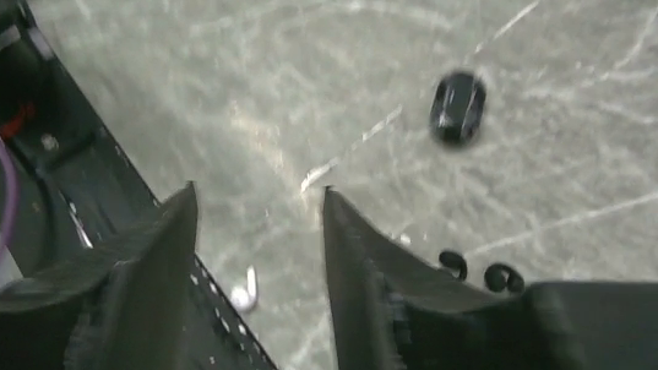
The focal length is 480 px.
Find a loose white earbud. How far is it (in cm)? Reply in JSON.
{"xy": [248, 287], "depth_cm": 36.5}
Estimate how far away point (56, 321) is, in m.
0.06
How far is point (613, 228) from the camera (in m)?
0.36
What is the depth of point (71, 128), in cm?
43.5
